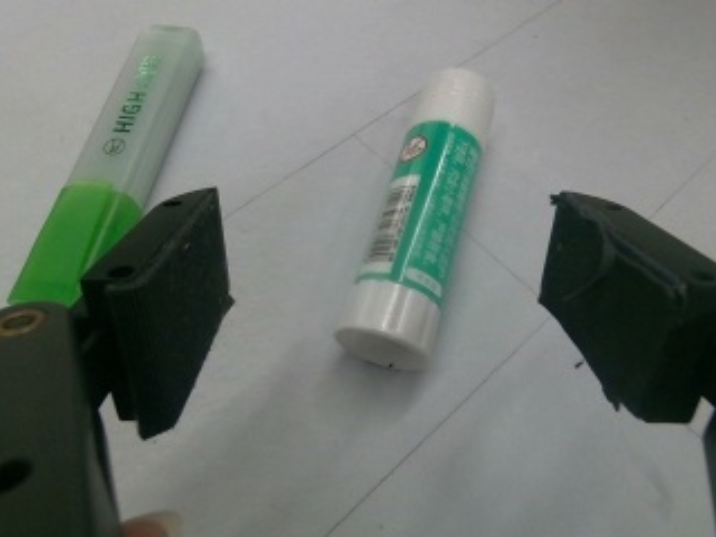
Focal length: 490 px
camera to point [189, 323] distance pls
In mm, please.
90
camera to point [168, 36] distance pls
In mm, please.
179
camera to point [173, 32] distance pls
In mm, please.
181
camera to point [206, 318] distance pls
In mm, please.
98
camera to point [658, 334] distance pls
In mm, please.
73
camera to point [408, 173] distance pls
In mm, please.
139
